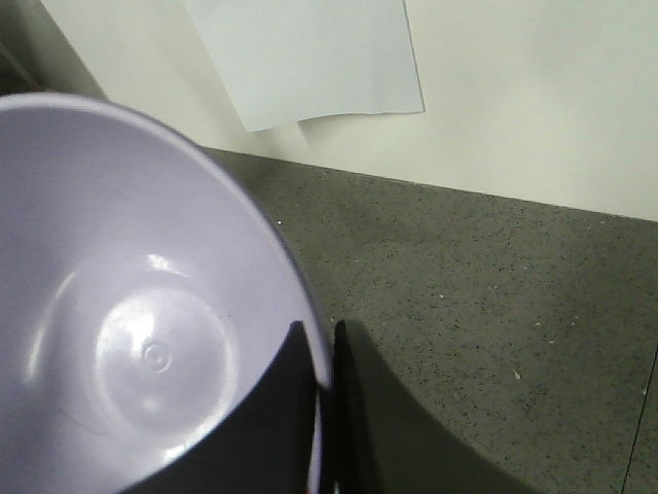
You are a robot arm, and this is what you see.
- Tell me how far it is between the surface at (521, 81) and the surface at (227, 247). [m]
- 0.387 m
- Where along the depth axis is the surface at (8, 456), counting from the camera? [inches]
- 5.6 in
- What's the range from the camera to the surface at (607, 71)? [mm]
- 399 mm
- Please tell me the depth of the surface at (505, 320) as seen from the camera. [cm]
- 46.9 cm
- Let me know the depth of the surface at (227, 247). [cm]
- 13.5 cm
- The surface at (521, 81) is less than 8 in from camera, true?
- no
